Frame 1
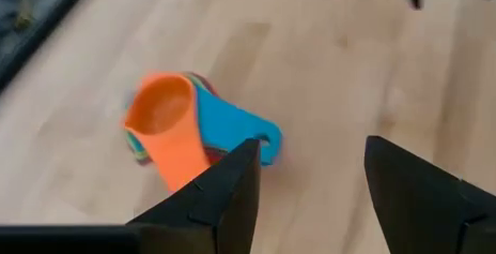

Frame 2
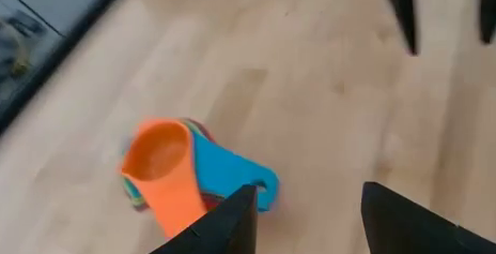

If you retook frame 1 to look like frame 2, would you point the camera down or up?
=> up
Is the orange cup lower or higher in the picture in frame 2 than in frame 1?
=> lower
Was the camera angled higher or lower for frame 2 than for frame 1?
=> higher
